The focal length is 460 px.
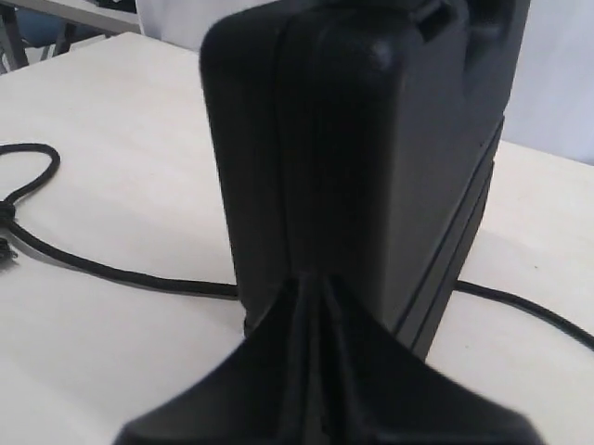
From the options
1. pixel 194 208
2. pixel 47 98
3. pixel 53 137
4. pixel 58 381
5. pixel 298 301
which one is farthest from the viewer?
pixel 47 98

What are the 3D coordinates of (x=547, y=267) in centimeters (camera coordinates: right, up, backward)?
(21.1, -5.3, -38.9)

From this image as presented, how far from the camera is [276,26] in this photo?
4.52 inches

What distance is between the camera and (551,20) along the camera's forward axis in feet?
1.585

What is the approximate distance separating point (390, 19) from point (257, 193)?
6.0cm

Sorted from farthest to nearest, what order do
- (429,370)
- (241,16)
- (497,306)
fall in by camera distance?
1. (497,306)
2. (241,16)
3. (429,370)

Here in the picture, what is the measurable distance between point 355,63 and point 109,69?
60.9 centimetres

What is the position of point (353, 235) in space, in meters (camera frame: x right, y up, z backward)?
(0.016, -0.009, -0.127)

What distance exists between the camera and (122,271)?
334mm

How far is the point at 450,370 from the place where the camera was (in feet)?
0.983

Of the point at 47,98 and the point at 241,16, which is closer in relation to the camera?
the point at 241,16

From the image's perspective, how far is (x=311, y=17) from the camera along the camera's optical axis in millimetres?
113

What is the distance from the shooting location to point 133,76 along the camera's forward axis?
24.41 inches

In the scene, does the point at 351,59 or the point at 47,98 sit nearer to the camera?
the point at 351,59

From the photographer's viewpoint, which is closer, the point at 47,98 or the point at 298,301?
the point at 298,301

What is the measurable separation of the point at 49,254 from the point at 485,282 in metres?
0.335

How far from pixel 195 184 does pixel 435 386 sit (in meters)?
0.388

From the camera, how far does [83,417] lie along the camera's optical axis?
0.824 ft

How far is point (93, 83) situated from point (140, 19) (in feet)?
0.599

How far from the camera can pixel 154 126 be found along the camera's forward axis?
1.691ft

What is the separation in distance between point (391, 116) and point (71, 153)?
1.393 ft

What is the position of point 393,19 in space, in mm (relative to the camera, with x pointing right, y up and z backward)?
(23, 44, -110)

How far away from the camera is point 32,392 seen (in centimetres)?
26.0
